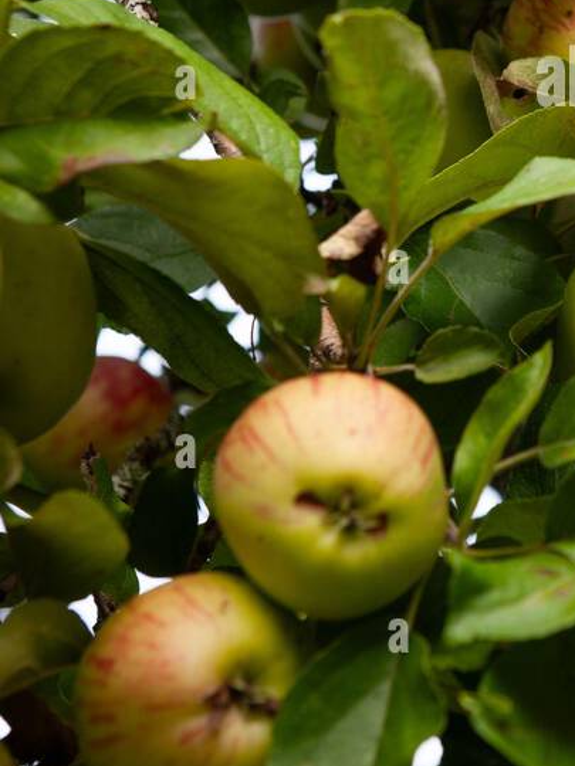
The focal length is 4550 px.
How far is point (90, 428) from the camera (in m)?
1.448
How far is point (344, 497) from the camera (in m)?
1.131
